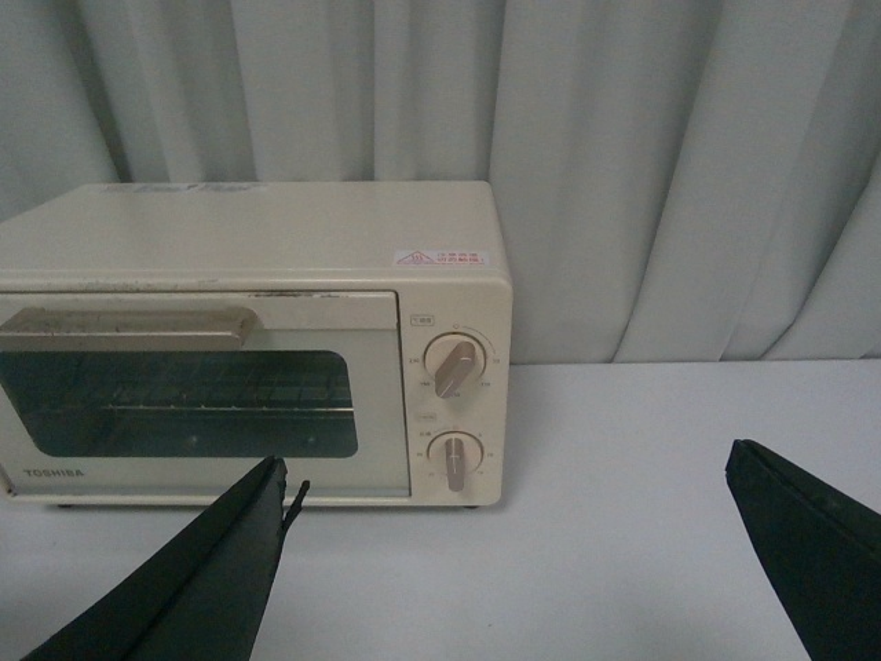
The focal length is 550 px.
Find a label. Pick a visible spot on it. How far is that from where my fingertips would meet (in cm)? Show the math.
Where the fingertips would meet: pixel (484, 460), depth ≈ 10.0 cm
Label: pixel (405, 258), depth ≈ 32.0 cm
Ahead = object depth - fingertip depth = 32.0 - 10.0 = 22.0 cm
Right of the fingertips ≈ -2.9 cm
Down from the fingertips ≈ -6.8 cm
Straight-line distance = sqrt(ahead^2 + right^2 + down^2) = sqrt(22.0^2 + (-2.9)^2 + (-6.8)^2) = 23.2 cm
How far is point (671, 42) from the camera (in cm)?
41.5
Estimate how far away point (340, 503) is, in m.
0.382
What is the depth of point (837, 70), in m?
0.410
